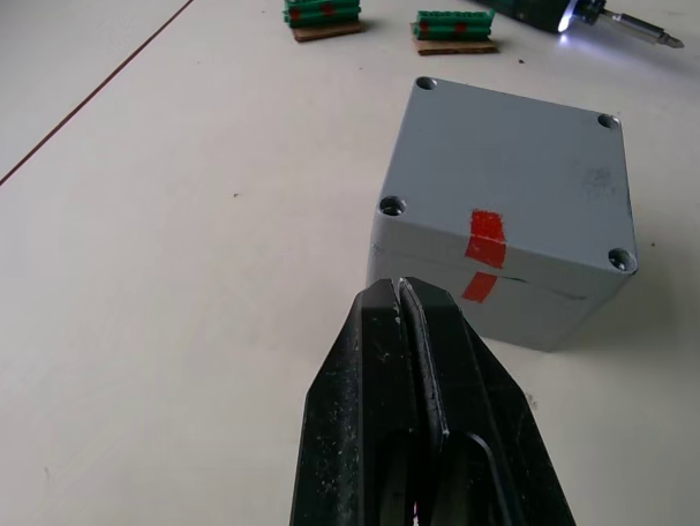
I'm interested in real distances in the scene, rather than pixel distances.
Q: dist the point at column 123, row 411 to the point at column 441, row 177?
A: roughly 0.132 metres
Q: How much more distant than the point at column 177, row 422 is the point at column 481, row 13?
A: roughly 0.112 metres
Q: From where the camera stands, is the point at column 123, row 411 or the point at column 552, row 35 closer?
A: the point at column 123, row 411
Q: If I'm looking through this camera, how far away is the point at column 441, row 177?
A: roughly 0.140 metres
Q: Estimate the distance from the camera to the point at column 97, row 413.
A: roughly 0.156 metres
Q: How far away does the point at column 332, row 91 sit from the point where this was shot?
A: roughly 0.251 metres
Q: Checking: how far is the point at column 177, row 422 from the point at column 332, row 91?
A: roughly 0.184 metres
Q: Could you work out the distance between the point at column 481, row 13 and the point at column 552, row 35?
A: roughly 0.058 metres
